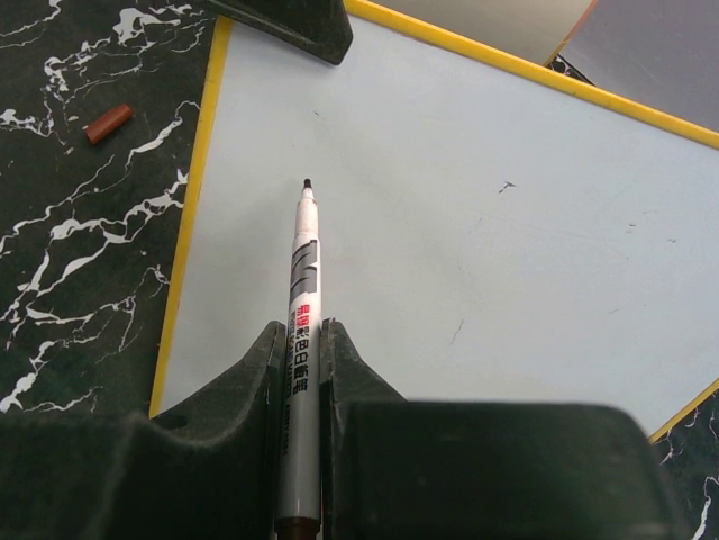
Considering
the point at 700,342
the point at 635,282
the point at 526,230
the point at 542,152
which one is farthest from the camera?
the point at 700,342

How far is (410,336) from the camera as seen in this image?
27.5 centimetres

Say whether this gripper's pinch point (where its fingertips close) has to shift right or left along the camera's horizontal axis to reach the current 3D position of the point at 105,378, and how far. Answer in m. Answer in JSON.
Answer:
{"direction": "left", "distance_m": 0.160}

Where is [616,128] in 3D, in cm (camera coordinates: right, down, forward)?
(11.0, -6.0, 21.5)

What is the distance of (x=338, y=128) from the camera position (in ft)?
0.655

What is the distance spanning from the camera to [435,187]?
0.221 m

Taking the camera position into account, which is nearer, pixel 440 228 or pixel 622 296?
pixel 440 228

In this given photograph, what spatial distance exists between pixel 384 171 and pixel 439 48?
53mm

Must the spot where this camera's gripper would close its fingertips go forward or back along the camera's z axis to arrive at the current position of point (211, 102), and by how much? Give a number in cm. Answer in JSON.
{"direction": "forward", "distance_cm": 4.0}

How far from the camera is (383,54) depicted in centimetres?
18.4

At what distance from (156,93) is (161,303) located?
17.8cm

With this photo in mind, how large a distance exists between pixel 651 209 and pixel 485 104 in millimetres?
104

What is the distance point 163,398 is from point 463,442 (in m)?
0.287

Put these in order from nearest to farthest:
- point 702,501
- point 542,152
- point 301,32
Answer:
1. point 301,32
2. point 542,152
3. point 702,501

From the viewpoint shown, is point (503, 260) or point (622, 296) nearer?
point (503, 260)

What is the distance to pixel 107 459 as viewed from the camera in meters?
0.033

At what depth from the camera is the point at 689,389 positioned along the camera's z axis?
0.328 meters

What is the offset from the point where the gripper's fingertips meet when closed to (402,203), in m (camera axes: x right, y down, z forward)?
(0.036, -0.050, 0.076)

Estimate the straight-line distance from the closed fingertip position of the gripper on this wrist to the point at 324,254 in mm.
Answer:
96

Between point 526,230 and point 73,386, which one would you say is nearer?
point 526,230

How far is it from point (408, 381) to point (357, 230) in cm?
11.2

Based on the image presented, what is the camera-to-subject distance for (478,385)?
0.989 ft

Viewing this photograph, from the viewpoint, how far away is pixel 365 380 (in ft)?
0.318

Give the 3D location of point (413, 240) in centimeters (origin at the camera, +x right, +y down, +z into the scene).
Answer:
(2.6, -1.4, 23.7)

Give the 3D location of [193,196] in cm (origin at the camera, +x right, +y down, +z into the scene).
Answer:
(-7.3, -3.2, 21.1)

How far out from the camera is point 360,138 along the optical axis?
0.664 ft

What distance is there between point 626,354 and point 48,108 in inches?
17.36
